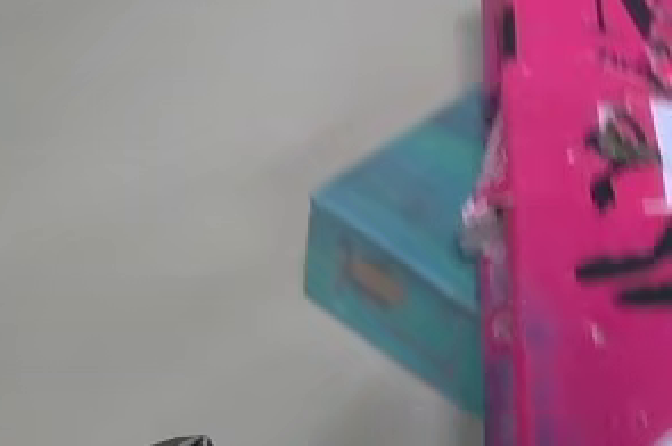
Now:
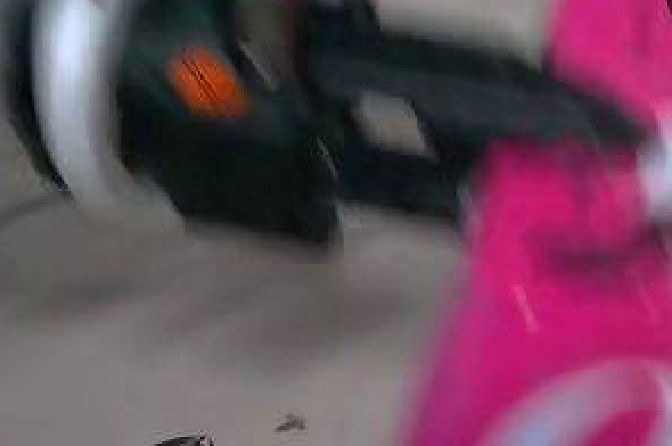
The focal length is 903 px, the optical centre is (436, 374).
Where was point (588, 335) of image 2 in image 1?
moved
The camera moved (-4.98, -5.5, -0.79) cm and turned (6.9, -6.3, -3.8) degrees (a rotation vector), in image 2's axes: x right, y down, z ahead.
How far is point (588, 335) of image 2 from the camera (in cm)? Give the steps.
Same point in image 1: it moved, so can't triangulate
Depth by eye ≈ 15.6 cm
